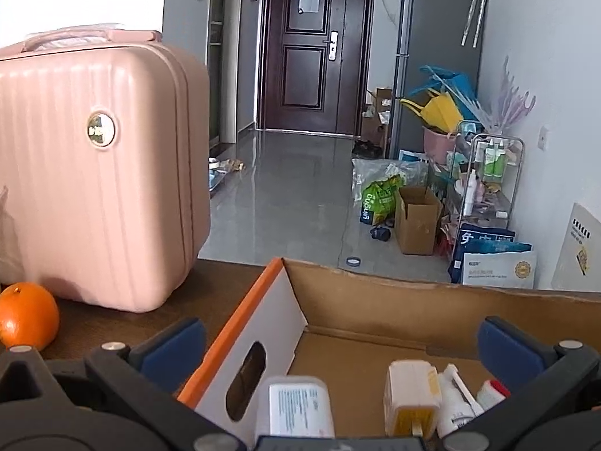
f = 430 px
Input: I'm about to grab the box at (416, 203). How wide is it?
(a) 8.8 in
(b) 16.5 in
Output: a
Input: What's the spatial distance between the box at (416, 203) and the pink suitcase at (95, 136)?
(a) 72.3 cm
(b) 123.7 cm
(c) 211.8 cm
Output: c
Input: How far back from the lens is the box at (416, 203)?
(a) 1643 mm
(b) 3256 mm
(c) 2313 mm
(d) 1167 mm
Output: c
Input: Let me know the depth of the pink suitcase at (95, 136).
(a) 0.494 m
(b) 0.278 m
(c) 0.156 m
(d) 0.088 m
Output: b
